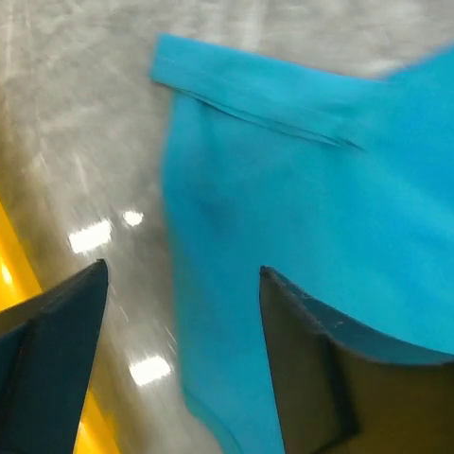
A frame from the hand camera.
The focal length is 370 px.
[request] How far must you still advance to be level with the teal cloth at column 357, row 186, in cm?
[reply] 10.7 cm
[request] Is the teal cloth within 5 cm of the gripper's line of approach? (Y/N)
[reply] N
